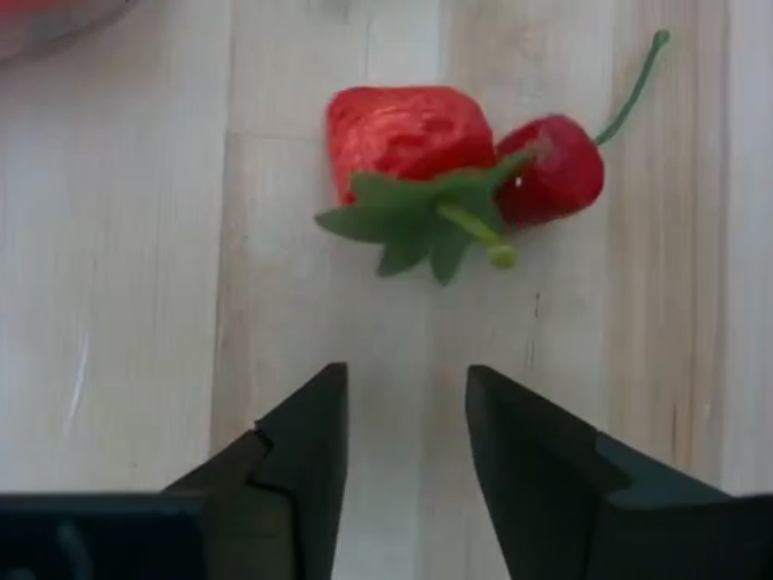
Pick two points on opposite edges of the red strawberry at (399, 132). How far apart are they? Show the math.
Real size ≈ 2.9 cm
Edges: (329, 151), (480, 111)
Size in the image = √((480 − 329)² + (151 − 111)²) = 156 px
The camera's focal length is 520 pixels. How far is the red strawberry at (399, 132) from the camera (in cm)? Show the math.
Depth = focal length × real size ÷ size in the image = 520 × 2.9 ÷ 156 = 9.7 cm
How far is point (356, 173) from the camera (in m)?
0.092
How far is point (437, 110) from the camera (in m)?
0.092
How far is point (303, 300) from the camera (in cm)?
11.3
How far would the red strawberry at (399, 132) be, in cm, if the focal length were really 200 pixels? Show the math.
Depth = focal length × real size ÷ size in the image = 200 × 2.9 ÷ 156 = 3.7 cm
